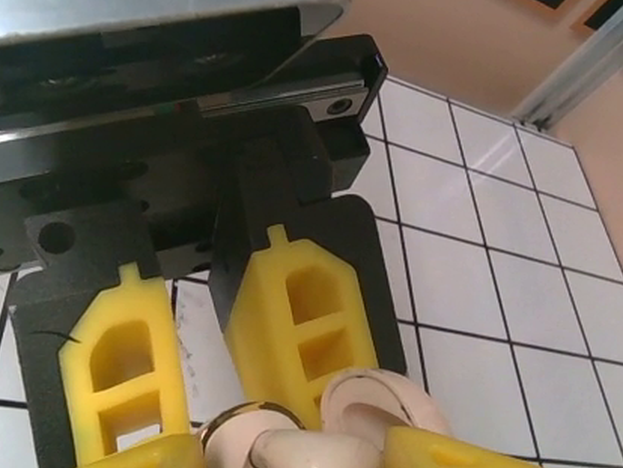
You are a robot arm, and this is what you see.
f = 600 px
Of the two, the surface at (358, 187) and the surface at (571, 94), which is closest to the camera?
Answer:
surface at (358, 187)
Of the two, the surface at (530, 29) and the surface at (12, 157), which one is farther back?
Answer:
surface at (530, 29)
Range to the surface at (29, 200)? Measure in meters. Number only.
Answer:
0.104
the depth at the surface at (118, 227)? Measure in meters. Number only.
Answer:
0.103
